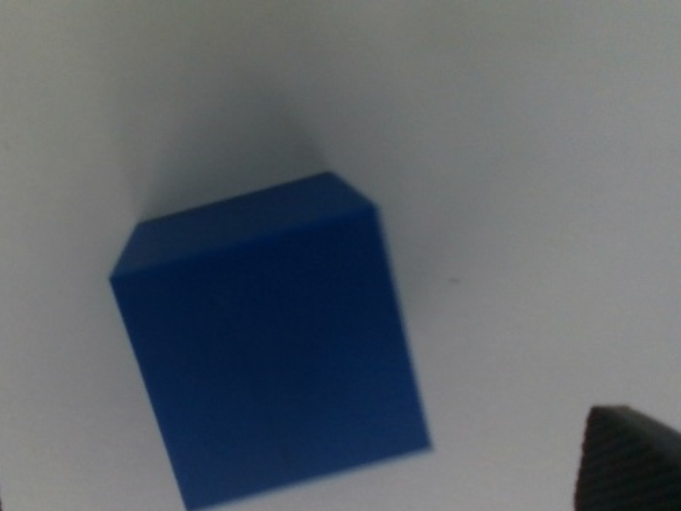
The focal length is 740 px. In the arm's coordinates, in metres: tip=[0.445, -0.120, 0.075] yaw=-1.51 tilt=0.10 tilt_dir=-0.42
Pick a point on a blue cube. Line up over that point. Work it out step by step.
Blue cube: pixel (272, 356)
Spot straight below the gripper: (275, 411)
Gap right in the picture ≈ 0.000 m
Gap up in the picture ≈ 0.011 m
Picture right, in the arm's axes = (cos(yaw), sin(yaw)) = (cos(-1.51), sin(-1.51)) = (0.061, -0.998)
Picture up, in the arm's axes = (-sin(yaw), cos(yaw)) = (0.998, 0.061)
Move = gap right × picture right + gap up × picture up = 0.000 × (0.061, -0.998) + 0.011 × (0.998, 0.061) = (0.011, 0.001) m
New position = tip + move = (0.445, -0.120) + (0.011, 0.001) = (0.456, -0.119) m
Length of the move = √(0.011² + 0.001²) = 0.011 m
Lined up already (within 0.02 m)? 0.011 < 0.02, so yes
